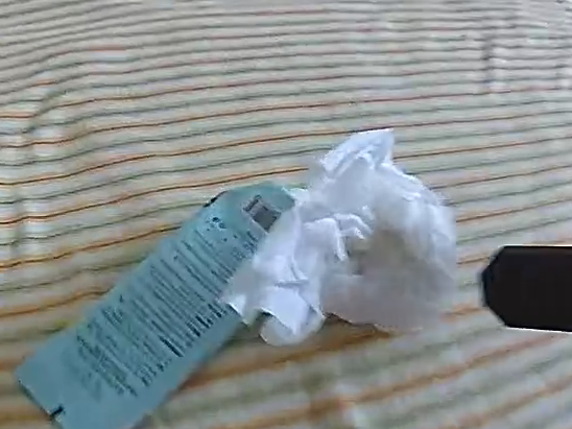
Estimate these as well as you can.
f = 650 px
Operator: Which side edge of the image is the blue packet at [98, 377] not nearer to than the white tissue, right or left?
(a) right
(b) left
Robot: (a)
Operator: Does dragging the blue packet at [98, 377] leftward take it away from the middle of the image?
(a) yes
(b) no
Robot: (a)
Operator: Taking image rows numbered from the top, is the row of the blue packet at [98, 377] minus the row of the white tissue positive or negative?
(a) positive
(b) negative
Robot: (a)
